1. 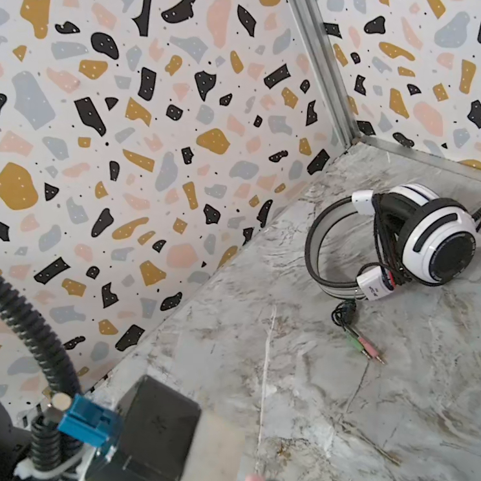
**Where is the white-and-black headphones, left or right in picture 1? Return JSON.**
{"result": "right"}

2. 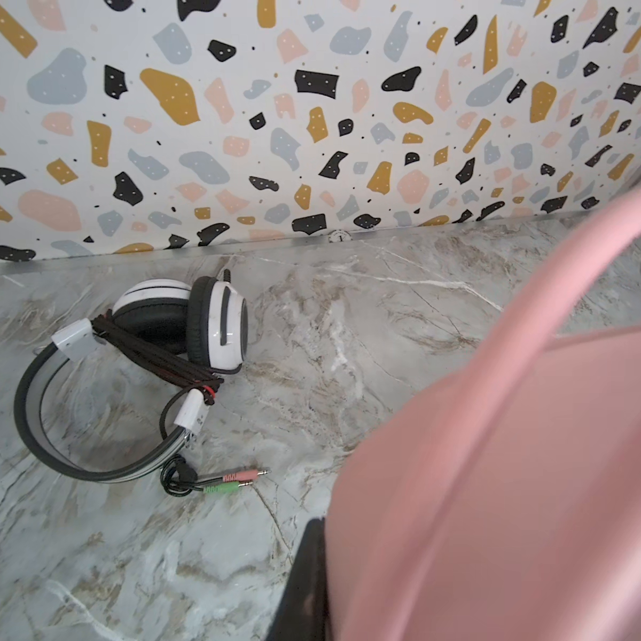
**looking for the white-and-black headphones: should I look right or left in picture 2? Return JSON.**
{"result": "left"}

